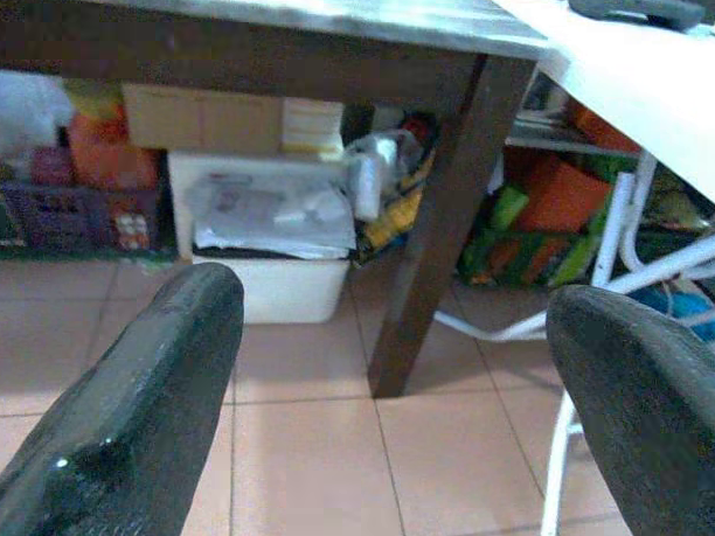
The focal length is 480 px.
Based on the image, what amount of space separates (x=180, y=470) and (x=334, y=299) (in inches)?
37.26

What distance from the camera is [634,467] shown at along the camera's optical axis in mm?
73

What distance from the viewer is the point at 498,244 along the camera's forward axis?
1096mm

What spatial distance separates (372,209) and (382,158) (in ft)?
0.382

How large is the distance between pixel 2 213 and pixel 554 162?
1.165m

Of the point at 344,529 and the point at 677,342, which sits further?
the point at 344,529

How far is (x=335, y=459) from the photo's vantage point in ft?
2.814

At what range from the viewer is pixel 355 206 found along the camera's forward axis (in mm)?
1020

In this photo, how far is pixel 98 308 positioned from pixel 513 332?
0.850m

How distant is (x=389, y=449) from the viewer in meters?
0.885

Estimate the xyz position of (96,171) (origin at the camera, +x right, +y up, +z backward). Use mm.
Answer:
(-545, 203, -996)

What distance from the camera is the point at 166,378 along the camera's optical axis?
0.215ft

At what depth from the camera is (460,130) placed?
1.864ft

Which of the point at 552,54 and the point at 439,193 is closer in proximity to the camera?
the point at 552,54

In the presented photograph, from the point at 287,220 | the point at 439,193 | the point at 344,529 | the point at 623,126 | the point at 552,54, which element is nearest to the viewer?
the point at 623,126

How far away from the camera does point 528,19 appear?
1.973ft

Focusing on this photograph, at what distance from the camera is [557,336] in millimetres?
97

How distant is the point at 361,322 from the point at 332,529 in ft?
1.419

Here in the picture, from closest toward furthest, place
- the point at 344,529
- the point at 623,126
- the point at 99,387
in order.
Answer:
the point at 99,387
the point at 623,126
the point at 344,529

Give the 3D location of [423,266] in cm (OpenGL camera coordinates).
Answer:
(10.1, 0.2, -72.4)

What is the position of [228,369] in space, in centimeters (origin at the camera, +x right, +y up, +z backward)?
(-2.6, -2.0, -9.5)

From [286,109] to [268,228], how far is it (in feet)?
0.891
